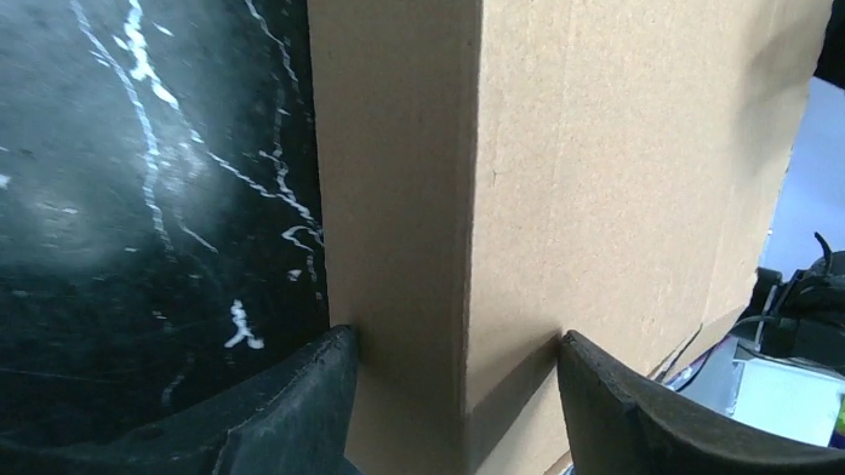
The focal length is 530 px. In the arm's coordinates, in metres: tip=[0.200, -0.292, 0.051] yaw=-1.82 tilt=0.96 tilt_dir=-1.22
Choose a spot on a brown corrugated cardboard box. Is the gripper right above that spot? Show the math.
Brown corrugated cardboard box: at (557, 118)
Spot straight below the gripper: (455, 339)
Error right in the picture ~ 0.005 m
Error up in the picture ~ 0.062 m
Picture right, in the arm's axes = (cos(yaw), sin(yaw)) = (cos(-1.82), sin(-1.82)) = (-0.247, -0.969)
Picture up, in the arm's axes = (-sin(yaw), cos(yaw)) = (0.969, -0.247)
Move = error right * picture right + error up * picture up = 0.005 * (-0.247, -0.969) + 0.062 * (0.969, -0.247) = (0.059, -0.020) m
Target = tip + move = (0.200, -0.292) + (0.059, -0.020) = (0.259, -0.312) m
Distance to move = sqrt(0.059**2 + (-0.020)**2) = 0.062 m
Lined up (within 0.02 m)? 0.062 >= 0.02, so no
